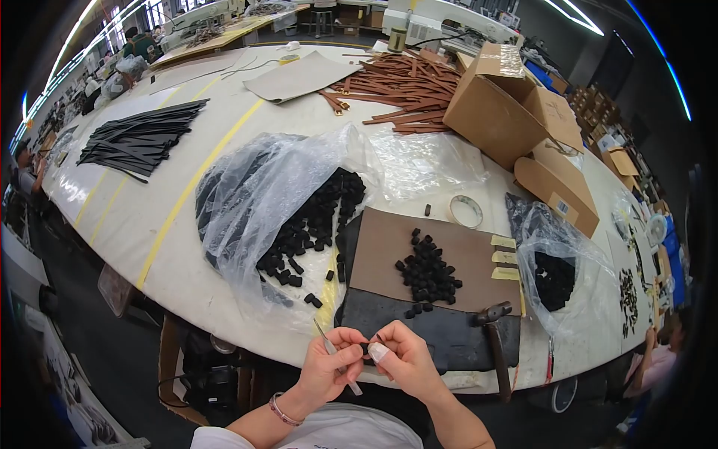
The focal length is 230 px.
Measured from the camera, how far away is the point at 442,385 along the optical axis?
20.9cm

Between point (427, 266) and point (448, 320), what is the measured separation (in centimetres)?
10.0

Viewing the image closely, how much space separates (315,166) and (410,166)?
0.894 ft

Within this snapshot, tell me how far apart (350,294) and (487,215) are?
14.20 inches

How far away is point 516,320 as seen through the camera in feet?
1.12

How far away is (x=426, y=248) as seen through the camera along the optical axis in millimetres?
385

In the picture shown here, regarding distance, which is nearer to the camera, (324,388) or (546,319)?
(324,388)

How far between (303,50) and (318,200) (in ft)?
2.93

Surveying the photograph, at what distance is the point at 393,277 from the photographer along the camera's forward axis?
0.36 meters

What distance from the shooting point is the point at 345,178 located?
454 millimetres

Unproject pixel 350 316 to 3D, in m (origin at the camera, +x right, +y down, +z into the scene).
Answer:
(-0.005, 0.138, 0.331)

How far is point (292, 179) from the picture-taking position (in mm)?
313

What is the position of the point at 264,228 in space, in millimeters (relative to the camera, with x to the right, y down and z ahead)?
(-107, 4, 262)

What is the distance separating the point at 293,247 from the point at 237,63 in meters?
0.99

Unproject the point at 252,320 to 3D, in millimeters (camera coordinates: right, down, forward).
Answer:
(-135, 128, 269)

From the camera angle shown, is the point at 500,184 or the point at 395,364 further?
the point at 500,184

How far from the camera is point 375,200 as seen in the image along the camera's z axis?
42.7cm

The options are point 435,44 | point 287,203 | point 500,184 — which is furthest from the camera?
point 435,44

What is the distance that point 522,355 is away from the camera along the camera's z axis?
32.6 cm

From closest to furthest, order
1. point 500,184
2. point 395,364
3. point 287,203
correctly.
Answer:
1. point 395,364
2. point 287,203
3. point 500,184

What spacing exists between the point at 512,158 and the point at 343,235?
1.753 ft

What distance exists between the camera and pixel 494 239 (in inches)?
16.36

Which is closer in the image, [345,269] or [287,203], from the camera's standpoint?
[287,203]
